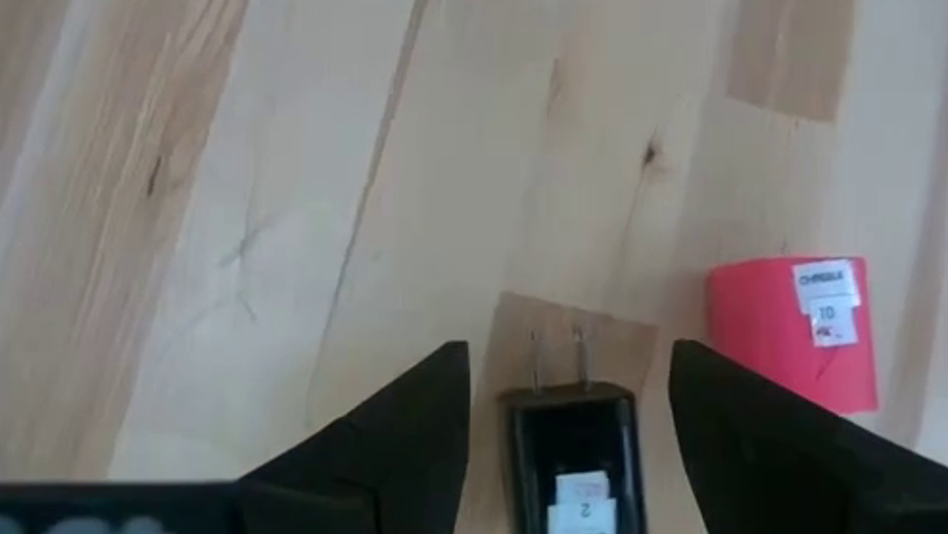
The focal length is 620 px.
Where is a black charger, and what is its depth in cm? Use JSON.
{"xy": [572, 477], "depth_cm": 14.1}
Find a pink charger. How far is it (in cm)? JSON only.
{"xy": [795, 327], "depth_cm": 15.1}
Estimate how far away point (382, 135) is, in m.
0.175
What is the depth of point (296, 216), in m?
0.169
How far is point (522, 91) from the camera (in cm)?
18.2
